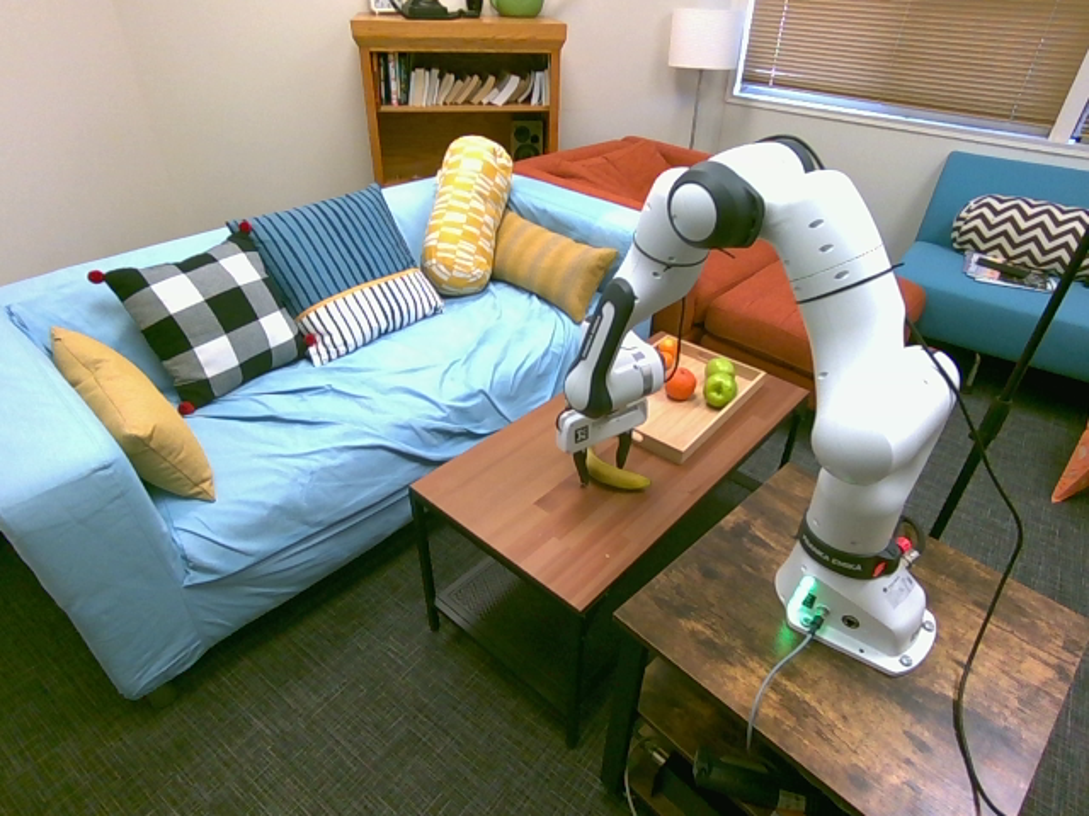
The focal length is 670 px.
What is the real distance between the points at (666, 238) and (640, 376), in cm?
25.8
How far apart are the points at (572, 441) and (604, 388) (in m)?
0.211
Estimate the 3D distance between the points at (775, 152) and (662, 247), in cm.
19.1
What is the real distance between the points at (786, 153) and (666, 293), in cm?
24.5
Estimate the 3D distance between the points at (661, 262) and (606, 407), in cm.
25.2
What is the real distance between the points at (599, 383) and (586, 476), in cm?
31.0
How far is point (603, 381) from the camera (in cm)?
106.8
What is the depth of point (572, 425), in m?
1.242
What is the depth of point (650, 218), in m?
0.948
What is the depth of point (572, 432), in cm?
124.9
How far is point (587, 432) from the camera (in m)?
1.271
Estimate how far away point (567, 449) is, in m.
1.260
